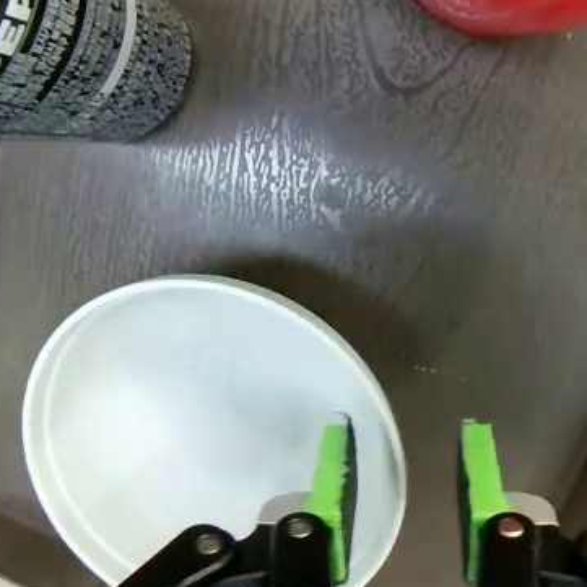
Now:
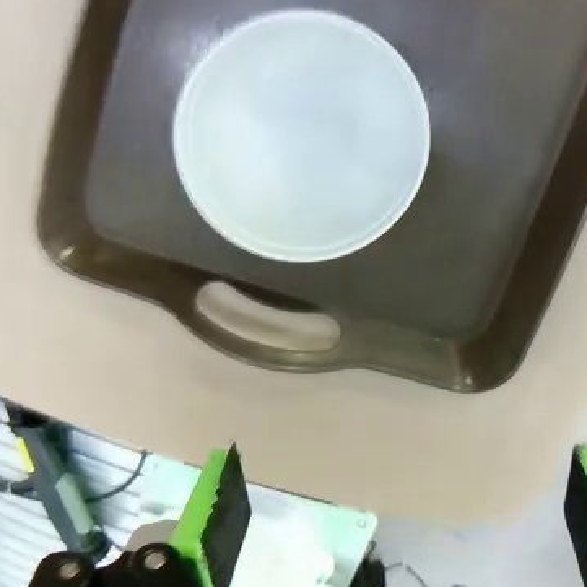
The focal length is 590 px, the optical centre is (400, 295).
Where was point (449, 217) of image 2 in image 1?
[440, 514]
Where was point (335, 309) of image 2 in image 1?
out of view
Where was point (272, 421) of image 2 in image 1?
out of view
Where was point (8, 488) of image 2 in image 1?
out of view
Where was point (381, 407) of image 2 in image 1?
out of view
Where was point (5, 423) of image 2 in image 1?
out of view
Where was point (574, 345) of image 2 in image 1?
out of view
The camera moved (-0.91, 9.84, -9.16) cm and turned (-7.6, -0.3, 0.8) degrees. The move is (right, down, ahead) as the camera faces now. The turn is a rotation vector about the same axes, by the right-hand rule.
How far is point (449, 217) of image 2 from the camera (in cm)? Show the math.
Same point in image 1: (440, 514)
Lens distortion: too large to triangulate
Estimated depth ~ 32.0 cm
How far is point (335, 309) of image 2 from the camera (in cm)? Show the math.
Same point in image 1: out of view, so can't triangulate
Estimated depth ~ 33.7 cm
